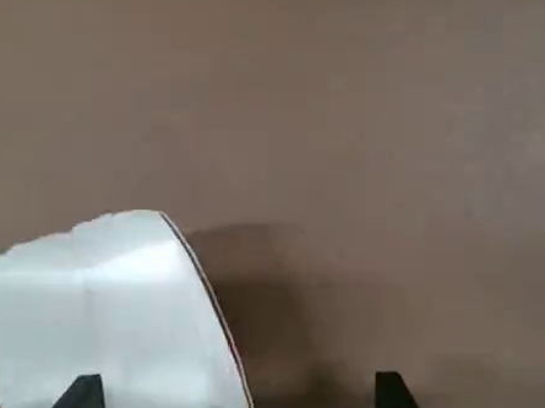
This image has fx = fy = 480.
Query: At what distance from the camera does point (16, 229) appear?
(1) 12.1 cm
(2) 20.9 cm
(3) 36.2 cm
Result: 2
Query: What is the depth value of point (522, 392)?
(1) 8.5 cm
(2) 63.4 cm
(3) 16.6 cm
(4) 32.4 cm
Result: 3
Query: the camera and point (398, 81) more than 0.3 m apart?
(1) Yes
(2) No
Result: 2
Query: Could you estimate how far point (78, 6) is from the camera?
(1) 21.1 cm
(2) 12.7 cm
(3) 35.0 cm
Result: 1
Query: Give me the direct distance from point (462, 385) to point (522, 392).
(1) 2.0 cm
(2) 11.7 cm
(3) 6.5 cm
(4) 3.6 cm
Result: 1
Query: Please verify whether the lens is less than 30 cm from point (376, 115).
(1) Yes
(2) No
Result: 1
